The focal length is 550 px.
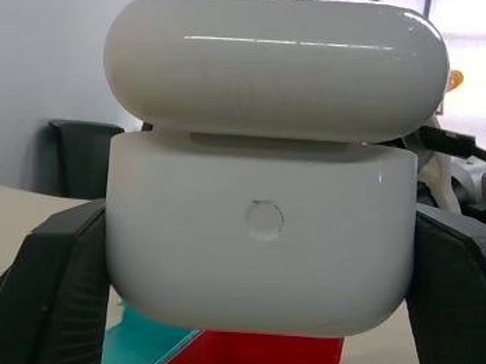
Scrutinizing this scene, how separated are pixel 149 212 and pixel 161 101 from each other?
0.70 inches

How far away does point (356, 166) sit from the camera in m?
0.09

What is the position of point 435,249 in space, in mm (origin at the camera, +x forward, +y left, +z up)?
(86, -29, -11)

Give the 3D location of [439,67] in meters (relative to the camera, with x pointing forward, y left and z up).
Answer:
(0.079, -0.028, 0.016)

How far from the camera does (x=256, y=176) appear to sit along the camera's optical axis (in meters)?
0.09

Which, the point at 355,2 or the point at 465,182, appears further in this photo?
the point at 465,182

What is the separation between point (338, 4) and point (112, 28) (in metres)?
0.03

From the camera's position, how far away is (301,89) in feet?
0.25

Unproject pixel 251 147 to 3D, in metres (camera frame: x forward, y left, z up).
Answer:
(0.088, -0.001, 0.006)

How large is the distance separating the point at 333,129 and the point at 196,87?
0.02 meters

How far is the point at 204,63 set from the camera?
0.251ft

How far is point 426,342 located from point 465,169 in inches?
13.47

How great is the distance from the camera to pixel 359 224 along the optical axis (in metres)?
0.09

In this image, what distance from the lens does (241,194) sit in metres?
0.09

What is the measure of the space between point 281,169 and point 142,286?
0.03 m

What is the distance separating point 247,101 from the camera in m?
0.08

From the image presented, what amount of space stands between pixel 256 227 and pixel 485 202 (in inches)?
14.00

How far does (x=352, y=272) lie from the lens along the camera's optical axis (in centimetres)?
8.5

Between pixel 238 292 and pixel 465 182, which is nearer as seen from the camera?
pixel 238 292

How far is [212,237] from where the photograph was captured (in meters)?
0.09

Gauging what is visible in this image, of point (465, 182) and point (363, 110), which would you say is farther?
point (465, 182)
